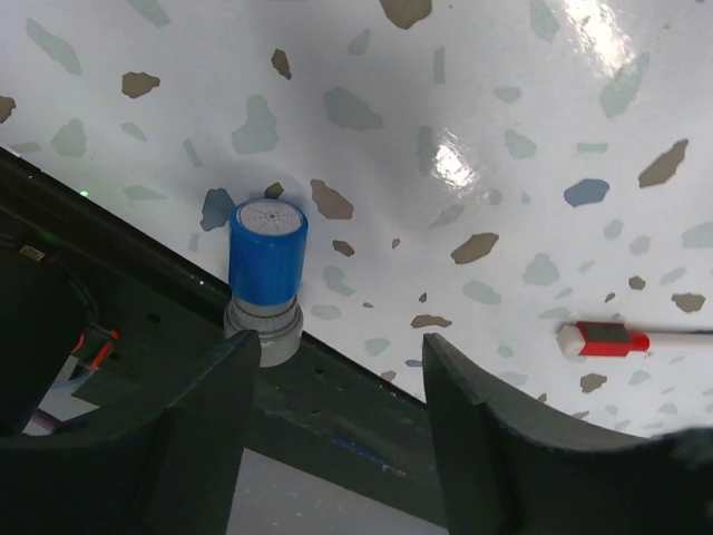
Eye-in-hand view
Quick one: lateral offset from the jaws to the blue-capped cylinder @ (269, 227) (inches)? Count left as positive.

0.9

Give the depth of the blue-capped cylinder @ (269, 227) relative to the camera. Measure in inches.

5.7

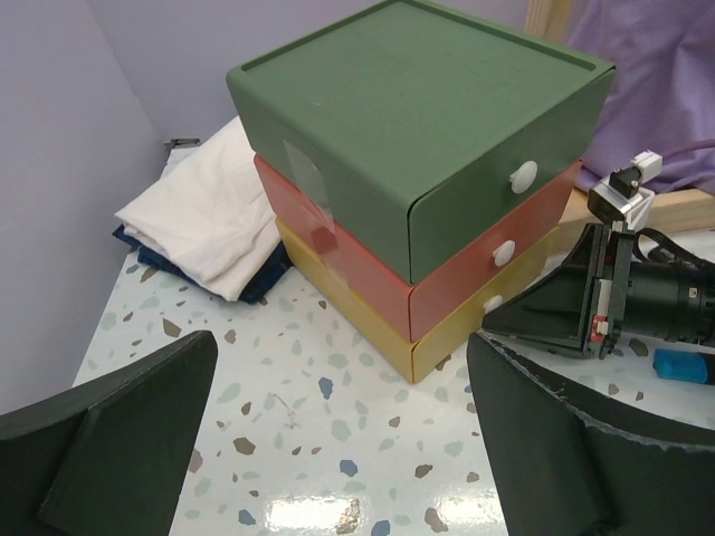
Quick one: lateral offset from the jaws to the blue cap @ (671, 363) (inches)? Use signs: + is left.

-10.5

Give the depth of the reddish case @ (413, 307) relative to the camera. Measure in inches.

11.2

